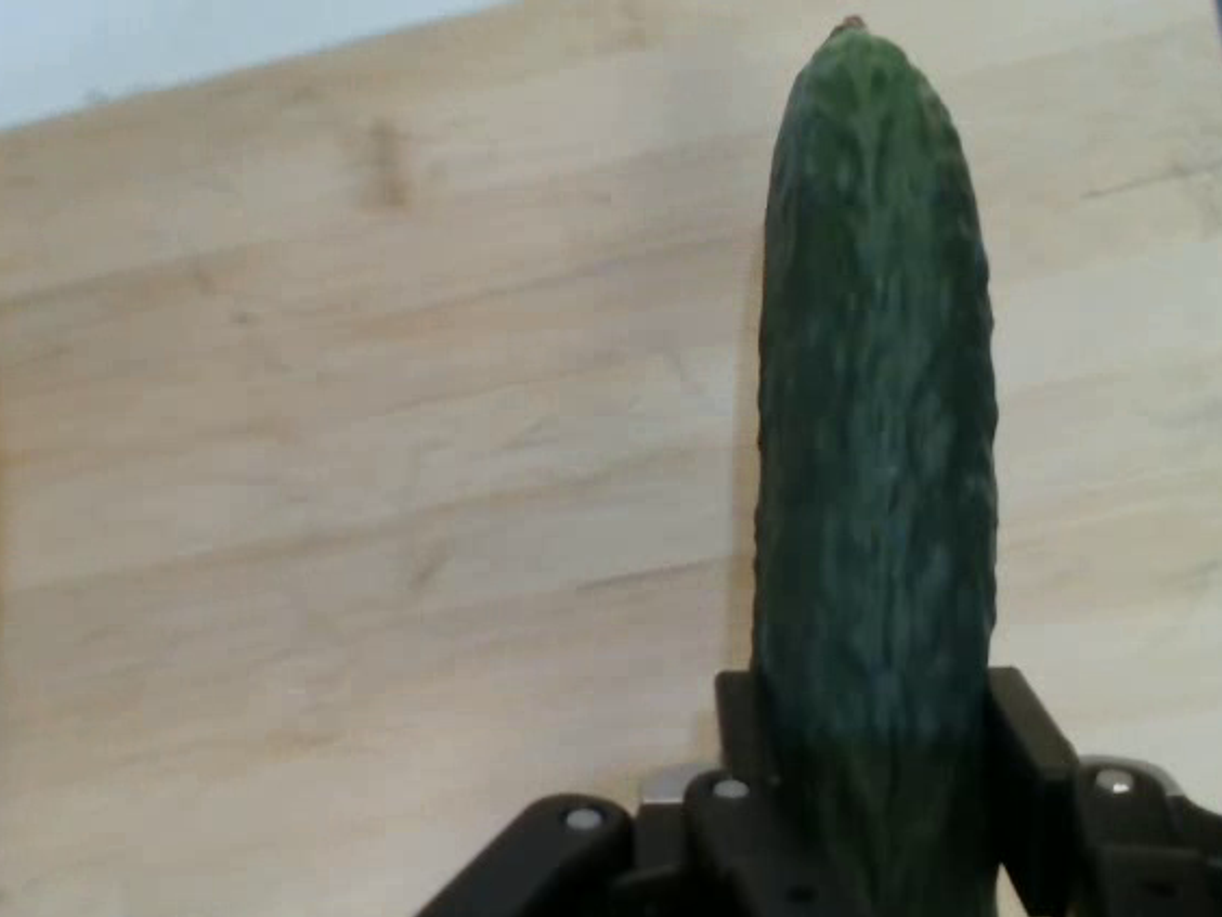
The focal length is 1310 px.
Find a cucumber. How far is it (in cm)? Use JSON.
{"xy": [878, 566], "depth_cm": 16.1}
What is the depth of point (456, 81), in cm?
30.6
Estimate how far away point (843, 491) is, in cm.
16.4
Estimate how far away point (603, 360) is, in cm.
29.1
